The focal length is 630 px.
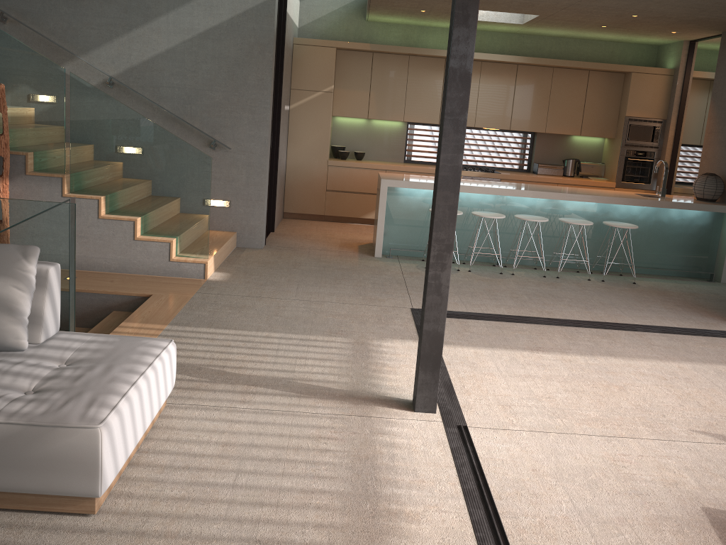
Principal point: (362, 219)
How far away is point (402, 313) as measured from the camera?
17.1 ft

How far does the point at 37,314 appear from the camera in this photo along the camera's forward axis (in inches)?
121

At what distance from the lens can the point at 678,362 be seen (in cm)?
465

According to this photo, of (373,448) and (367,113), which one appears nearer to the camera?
(373,448)

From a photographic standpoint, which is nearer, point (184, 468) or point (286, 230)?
point (184, 468)

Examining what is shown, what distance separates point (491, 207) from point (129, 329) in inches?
171

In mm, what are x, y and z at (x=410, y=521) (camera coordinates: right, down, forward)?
(195, 1226, 2552)

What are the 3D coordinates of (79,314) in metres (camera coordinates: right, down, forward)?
(-2.36, 0.79, 5.22)

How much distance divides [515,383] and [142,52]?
5.18m

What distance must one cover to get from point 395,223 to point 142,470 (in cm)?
485

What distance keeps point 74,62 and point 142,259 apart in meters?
2.57

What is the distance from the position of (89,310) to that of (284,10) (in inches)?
170

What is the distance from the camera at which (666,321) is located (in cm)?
561

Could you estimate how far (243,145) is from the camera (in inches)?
273

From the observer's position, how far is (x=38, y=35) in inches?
264

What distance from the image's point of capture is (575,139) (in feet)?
31.6

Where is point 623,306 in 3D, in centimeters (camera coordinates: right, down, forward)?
(248, 83, 595)

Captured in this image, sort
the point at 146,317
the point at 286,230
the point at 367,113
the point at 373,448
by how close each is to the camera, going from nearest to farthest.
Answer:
the point at 373,448, the point at 146,317, the point at 286,230, the point at 367,113

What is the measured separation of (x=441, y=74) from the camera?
9.06 metres

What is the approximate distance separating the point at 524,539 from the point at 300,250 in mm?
4991

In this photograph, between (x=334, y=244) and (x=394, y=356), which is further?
(x=334, y=244)

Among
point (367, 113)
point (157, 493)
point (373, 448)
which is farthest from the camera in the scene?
point (367, 113)

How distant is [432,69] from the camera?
29.7 feet
